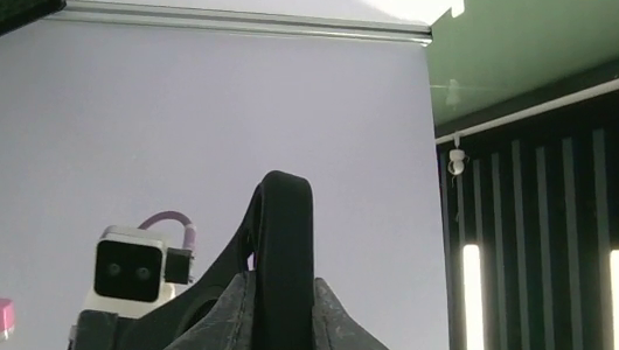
[INFO] larger camera distance the spot at pixel (89,321) or the spot at pixel (53,314): the spot at pixel (53,314)
[INFO] the spot at pixel (355,113) → the spot at pixel (564,179) length: 1645mm
[INFO] the spot at pixel (16,75)-to-spot at pixel (564,179) depth gap: 1441mm
[INFO] estimated depth of the spot at pixel (538,266): 2389mm
[INFO] sensor-to-spot at pixel (355,113) distance: 1024mm
